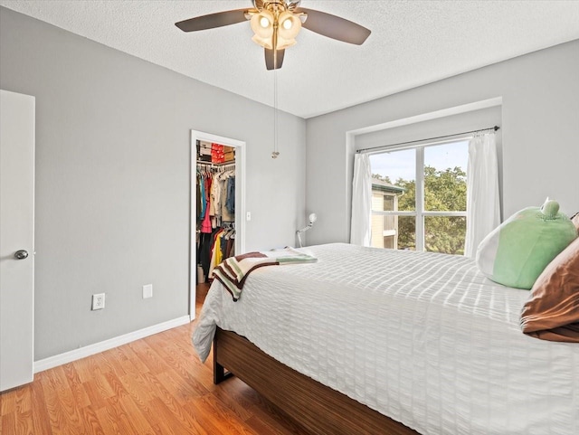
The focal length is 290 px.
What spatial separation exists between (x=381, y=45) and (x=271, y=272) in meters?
2.18

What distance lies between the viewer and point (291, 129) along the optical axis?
14.1 feet

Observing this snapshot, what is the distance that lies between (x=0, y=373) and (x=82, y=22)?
252cm

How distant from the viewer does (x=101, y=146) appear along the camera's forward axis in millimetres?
2436

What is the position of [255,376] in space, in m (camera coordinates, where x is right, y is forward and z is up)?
(-0.19, 1.62, -0.91)

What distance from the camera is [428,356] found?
3.21ft

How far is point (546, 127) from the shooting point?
2525 mm

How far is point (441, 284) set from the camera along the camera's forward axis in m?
1.33

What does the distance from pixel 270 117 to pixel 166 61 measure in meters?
1.54

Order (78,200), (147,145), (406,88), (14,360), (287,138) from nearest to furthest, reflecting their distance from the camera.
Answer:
(14,360) < (78,200) < (147,145) < (406,88) < (287,138)

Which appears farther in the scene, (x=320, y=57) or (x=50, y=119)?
(x=320, y=57)

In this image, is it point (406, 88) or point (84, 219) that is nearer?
point (84, 219)

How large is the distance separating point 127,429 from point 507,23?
12.1 ft

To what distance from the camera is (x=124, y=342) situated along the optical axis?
2549mm

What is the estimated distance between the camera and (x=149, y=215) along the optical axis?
275 centimetres

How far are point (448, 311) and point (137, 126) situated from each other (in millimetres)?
2836

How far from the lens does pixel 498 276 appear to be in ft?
4.25

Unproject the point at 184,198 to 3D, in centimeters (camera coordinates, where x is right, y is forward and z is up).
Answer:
(-112, 302, 20)

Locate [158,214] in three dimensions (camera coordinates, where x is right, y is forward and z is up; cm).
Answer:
(-129, 282, 3)

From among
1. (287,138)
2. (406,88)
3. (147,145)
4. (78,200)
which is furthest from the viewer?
(287,138)

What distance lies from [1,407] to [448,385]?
8.03ft

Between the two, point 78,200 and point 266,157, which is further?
point 266,157

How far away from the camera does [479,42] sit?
7.98ft
